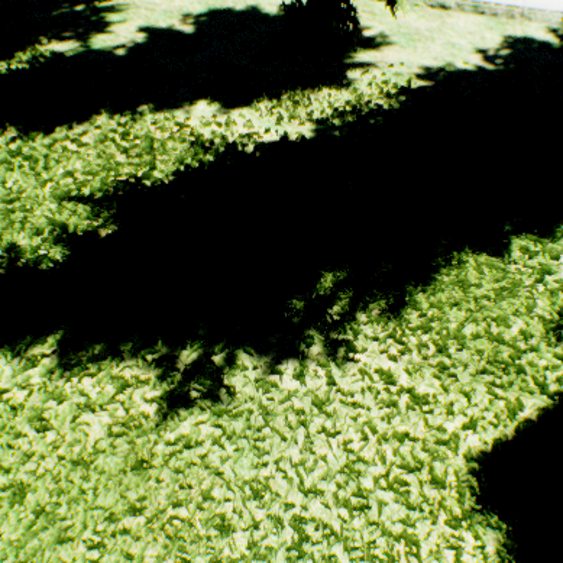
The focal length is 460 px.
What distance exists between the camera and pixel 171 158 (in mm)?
5827

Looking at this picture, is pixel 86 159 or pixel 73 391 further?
pixel 86 159

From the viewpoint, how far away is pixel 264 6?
9.38m

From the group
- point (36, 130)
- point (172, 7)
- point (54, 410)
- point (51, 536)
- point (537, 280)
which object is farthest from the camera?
point (172, 7)

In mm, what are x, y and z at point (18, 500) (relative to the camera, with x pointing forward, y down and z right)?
(3055, 1413, -1704)

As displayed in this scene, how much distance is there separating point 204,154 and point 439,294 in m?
3.39

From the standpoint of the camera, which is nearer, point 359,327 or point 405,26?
point 359,327

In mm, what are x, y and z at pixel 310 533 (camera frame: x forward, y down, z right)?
(2963, 1584, 183)

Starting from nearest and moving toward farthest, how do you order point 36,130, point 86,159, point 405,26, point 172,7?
point 86,159
point 36,130
point 405,26
point 172,7

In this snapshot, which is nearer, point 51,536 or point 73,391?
point 51,536

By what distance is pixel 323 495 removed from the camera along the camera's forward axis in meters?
3.10

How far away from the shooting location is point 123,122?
6.43 meters

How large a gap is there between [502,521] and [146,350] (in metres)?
2.81

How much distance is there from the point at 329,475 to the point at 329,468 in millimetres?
56

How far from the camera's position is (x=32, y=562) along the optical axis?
282 cm

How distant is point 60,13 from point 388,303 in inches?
369

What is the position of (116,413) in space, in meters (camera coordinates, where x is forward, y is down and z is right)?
(3.50, 0.98, -1.23)

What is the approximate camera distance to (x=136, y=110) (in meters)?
6.58

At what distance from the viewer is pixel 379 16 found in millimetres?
9050

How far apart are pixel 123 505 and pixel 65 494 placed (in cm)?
39

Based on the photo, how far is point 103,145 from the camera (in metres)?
5.83

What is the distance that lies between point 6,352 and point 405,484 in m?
3.17

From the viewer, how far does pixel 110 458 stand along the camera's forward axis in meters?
3.27
